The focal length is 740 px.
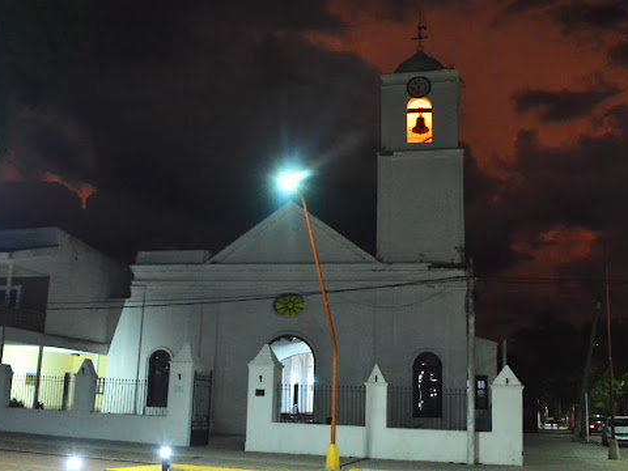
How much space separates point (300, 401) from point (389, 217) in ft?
32.5

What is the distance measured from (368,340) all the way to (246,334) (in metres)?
4.77

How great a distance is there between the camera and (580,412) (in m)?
35.5

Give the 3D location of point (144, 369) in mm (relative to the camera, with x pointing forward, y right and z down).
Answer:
(29004, -6715, 5316)

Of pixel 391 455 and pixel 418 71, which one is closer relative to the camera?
pixel 391 455

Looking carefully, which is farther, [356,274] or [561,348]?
[561,348]

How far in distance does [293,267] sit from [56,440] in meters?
10.6

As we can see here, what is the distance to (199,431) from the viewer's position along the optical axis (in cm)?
2290

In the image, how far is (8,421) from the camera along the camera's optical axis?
964 inches

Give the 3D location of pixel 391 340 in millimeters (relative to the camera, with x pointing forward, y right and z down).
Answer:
(27349, 2888, 3908)

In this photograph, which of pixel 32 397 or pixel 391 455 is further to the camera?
pixel 32 397

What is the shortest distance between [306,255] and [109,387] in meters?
9.57

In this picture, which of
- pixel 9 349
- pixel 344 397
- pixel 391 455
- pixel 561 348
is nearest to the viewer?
pixel 391 455

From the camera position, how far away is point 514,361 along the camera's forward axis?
2047 inches

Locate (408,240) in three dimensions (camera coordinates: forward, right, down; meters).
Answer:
(28.37, 3.65, 0.18)

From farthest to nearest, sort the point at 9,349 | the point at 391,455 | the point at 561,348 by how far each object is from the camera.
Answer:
1. the point at 561,348
2. the point at 9,349
3. the point at 391,455

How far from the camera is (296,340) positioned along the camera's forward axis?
30694 mm

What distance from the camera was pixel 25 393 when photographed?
30.7 meters

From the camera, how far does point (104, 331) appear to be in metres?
34.0

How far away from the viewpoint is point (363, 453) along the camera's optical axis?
20.6m

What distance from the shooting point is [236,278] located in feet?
95.6

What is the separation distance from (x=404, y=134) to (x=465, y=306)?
7.11 m

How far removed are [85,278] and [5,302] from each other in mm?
4484
